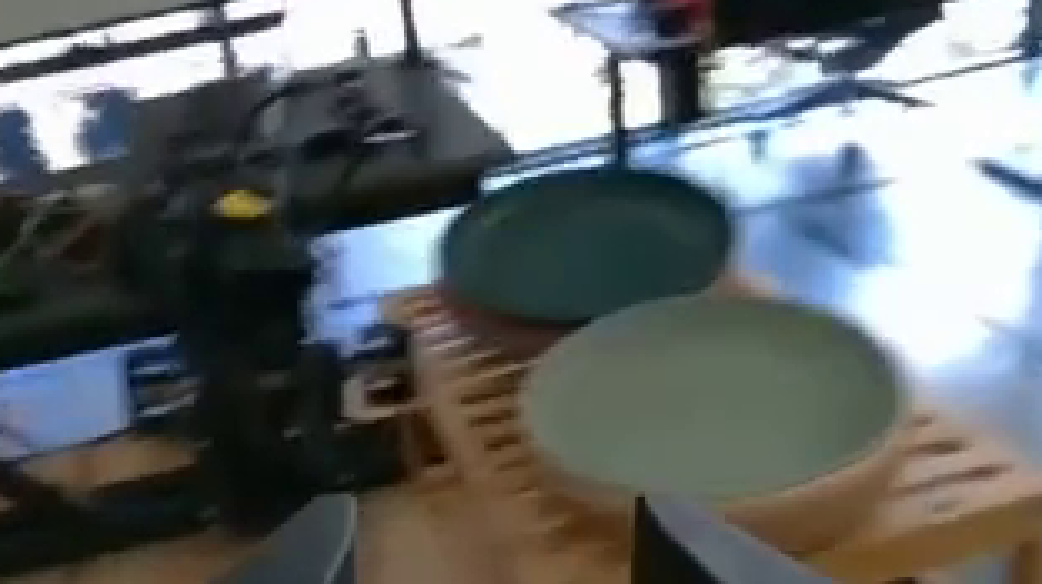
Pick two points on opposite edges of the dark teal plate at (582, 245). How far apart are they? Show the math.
True size ≈ 18.8 cm
Edges: (442, 246), (733, 246)
Apparent size = 733 - 442 = 291 px
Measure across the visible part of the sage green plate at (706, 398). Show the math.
True size ≈ 18.2 cm
Edges: (526, 385), (902, 412)
Apparent size = √((902 - 526)² + (412 - 385)²) = 377 px
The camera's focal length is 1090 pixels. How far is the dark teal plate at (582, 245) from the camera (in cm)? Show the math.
Depth = focal length × true size / apparent size = 1090 × 18.8 / 291 = 70.4 cm
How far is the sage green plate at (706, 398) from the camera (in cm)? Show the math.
Depth = focal length × true size / apparent size = 1090 × 18.2 / 377 = 52.6 cm
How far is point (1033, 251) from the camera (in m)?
2.952
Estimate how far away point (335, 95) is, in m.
1.424
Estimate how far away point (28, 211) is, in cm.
138.8
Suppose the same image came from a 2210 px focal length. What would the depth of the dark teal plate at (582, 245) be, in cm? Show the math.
Depth = focal length × true size / apparent size = 2210 × 18.8 / 291 = 142.8 cm
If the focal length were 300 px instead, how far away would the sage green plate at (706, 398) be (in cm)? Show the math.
Depth = focal length × true size / apparent size = 300 × 18.2 / 377 = 14.5 cm
